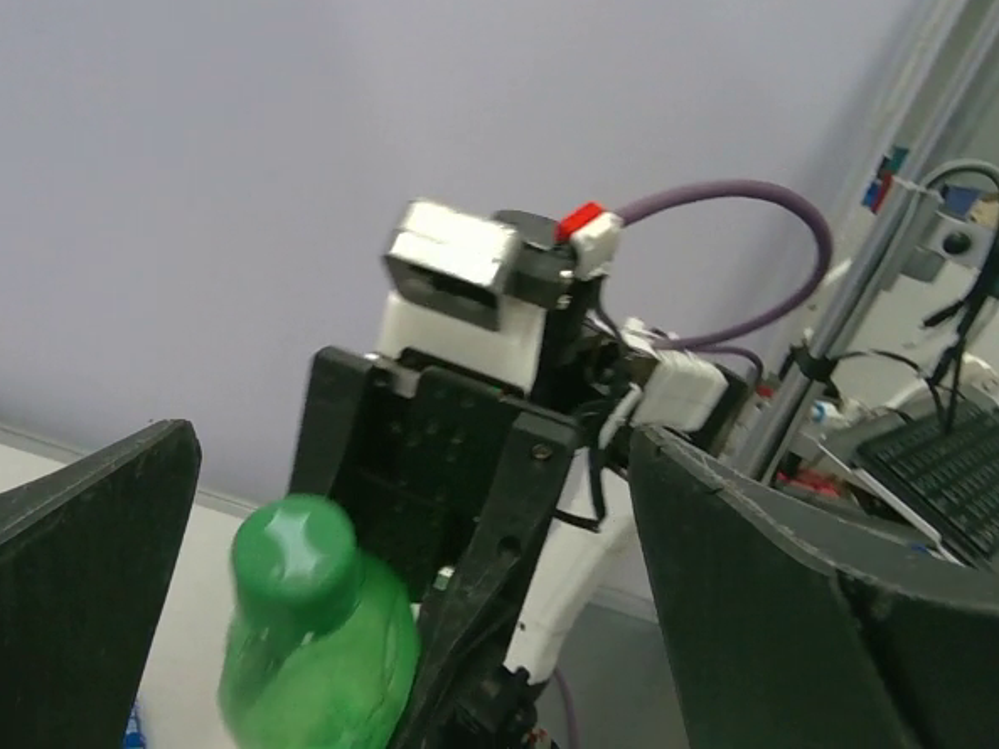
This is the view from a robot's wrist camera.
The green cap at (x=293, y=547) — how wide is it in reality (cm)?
2.9 cm.
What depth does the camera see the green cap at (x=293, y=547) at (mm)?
170 mm.
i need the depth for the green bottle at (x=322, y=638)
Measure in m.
0.177 m.
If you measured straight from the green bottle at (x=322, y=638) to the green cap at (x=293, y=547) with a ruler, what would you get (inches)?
1.0 in.
